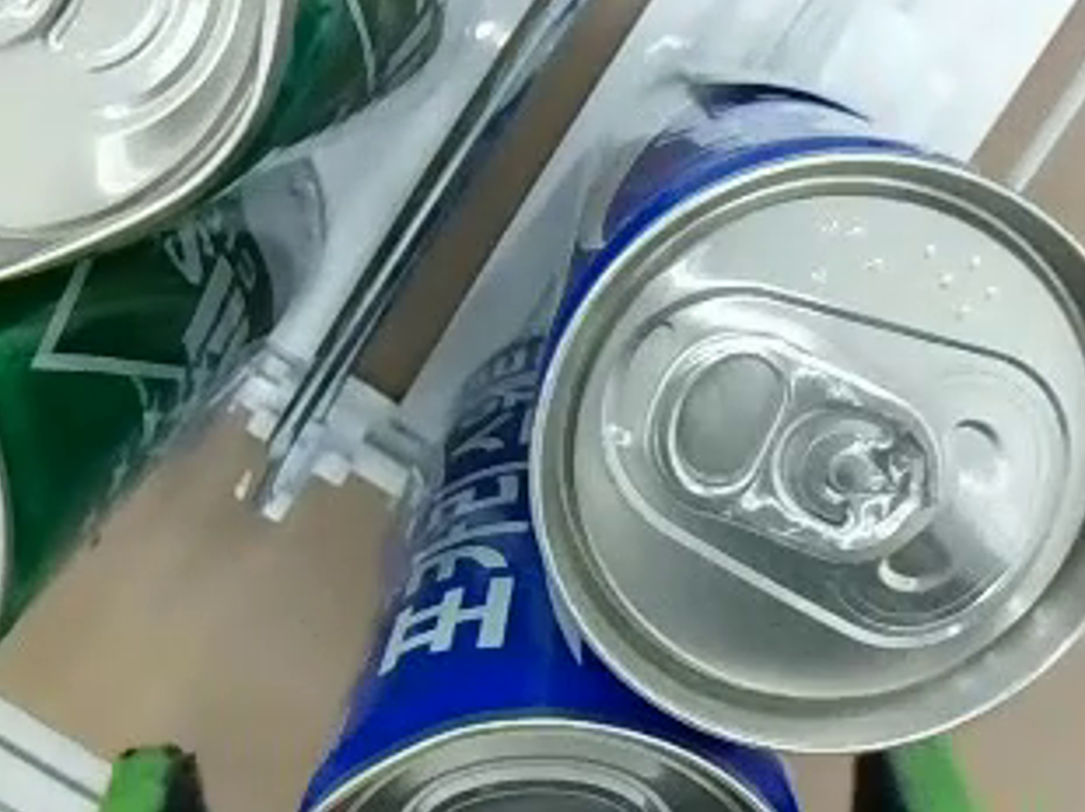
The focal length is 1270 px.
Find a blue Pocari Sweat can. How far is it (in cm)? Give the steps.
Location: (848, 418)
Edge pixels: (760, 744), (924, 151)
Apparent size = sqrt((924 - 760)**2 + (744 - 151)**2) = 615 px
Actual size ~ 5.0 cm
Depth = focal length * actual size / apparent size = 1270 * 5.0 / 615 = 10.3 cm
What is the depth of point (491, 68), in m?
0.217
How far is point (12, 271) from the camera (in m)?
0.092
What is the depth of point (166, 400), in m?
0.141
